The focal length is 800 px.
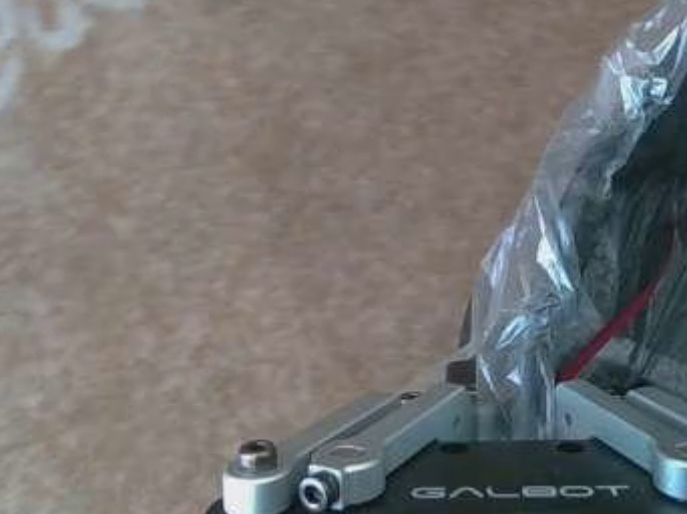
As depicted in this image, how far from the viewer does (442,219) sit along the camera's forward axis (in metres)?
0.459

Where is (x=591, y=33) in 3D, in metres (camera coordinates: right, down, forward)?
(0.159, -0.144, 0.483)

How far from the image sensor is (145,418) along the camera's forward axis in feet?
1.437

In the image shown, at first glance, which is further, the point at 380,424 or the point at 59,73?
the point at 59,73

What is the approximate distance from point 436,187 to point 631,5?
183mm

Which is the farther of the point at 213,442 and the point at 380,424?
the point at 213,442

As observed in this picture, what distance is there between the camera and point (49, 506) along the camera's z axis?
0.429m

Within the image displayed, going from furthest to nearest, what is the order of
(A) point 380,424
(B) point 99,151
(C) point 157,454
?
1. (B) point 99,151
2. (C) point 157,454
3. (A) point 380,424

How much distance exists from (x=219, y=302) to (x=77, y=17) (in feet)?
0.633

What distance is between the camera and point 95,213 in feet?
1.510

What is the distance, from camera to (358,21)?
483mm

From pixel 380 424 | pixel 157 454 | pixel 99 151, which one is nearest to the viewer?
pixel 380 424

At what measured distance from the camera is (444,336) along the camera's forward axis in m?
0.446

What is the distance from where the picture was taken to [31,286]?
451mm

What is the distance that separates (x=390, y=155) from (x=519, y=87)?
0.092 m

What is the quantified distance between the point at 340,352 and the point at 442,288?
6.8 centimetres

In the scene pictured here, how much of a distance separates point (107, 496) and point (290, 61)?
0.848 feet

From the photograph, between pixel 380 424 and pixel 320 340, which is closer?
pixel 380 424

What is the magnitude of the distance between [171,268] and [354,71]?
15.7cm

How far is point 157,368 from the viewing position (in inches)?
17.47

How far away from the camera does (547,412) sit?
17.1 cm

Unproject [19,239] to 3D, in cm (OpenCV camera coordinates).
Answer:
(-17.4, -1.0, 45.6)

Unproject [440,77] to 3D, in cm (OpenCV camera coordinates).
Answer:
(6.0, -11.0, 47.6)
